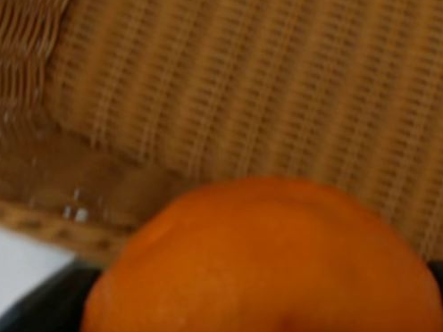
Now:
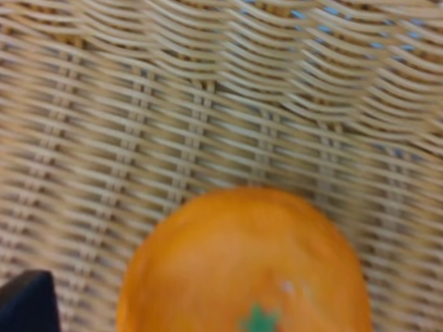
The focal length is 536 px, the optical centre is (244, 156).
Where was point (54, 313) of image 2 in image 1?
on the gripper
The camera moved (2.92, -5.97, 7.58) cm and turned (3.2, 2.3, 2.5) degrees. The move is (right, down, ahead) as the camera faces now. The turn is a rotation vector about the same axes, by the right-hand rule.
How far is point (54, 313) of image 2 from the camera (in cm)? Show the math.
In image 1: it moves with the camera, so can't triangulate
Depth: about 11.8 cm
